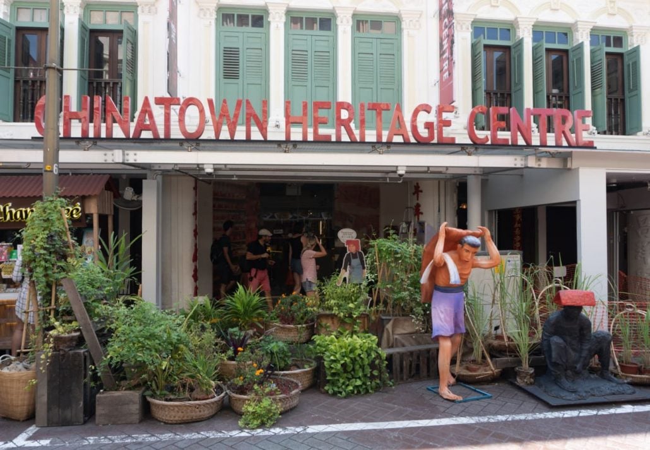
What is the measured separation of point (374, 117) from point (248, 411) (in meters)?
6.79

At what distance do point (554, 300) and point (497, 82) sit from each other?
6200 millimetres

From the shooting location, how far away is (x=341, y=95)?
9625 millimetres

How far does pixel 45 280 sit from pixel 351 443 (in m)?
3.62

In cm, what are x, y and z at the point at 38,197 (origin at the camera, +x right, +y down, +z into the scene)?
(-453, -43, 736)

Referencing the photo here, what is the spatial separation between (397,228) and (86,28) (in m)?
7.99

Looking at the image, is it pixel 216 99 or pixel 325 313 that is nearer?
pixel 325 313

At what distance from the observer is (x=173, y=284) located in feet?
30.2

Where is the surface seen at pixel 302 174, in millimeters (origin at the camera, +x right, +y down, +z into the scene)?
(-421, -948, 8734)

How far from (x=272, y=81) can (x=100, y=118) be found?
3524 mm

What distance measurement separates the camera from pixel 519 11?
1009cm

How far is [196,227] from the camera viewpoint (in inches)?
383

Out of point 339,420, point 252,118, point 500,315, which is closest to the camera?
point 339,420

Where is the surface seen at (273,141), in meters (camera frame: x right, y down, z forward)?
(-0.77, -1.26, 6.99)

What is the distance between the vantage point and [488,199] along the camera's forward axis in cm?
1022

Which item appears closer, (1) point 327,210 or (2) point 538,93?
(2) point 538,93

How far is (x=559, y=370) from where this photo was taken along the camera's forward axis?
554 centimetres

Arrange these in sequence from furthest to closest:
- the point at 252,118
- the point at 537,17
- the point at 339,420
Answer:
1. the point at 537,17
2. the point at 252,118
3. the point at 339,420

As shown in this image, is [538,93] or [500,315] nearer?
[500,315]

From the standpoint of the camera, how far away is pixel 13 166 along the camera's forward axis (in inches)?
299

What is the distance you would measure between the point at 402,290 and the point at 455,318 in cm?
126

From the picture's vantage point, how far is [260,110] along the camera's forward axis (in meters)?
9.43

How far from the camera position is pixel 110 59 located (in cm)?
925
